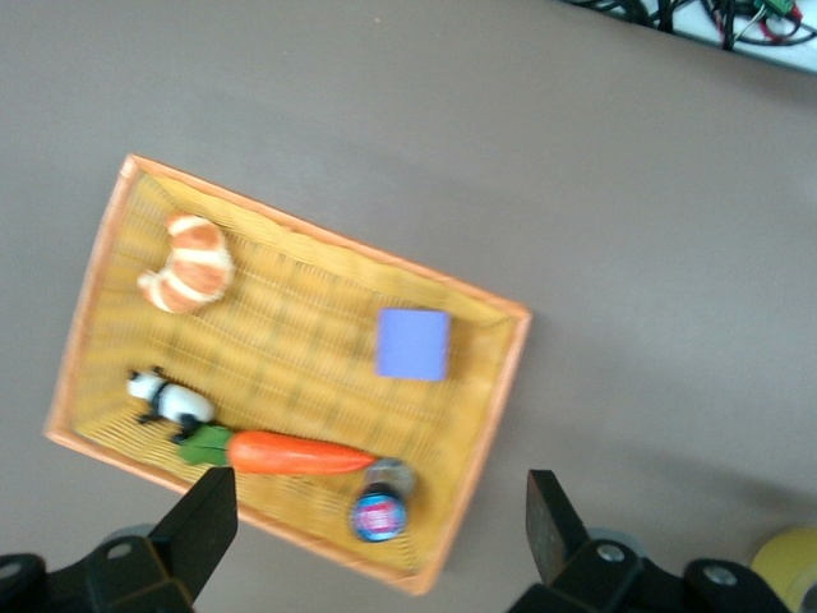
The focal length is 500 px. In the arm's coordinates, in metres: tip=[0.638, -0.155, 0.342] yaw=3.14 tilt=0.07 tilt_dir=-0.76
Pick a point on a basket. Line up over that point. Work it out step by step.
Basket: at (278, 351)
Where the gripper would land: (417, 370)
Error right in the picture: about -0.146 m
Error up in the picture: about 0.010 m
Picture right, in the arm's axes = (cos(yaw), sin(yaw)) = (cos(3.14), sin(3.14)) = (-1.000, 0.002)
Picture up, in the arm's axes = (-sin(yaw), cos(yaw)) = (-0.002, -1.000)
Move = error right * picture right + error up * picture up = -0.146 * (-1.000, 0.002) + 0.010 * (-0.002, -1.000) = (0.146, -0.010) m
New position = tip + move = (0.638, -0.155) + (0.146, -0.010) = (0.784, -0.165) m
Distance to move = sqrt(0.146^2 + (-0.010)^2) = 0.146 m
Lined up before the move (within 0.02 m)? 0.146 >= 0.02, so no
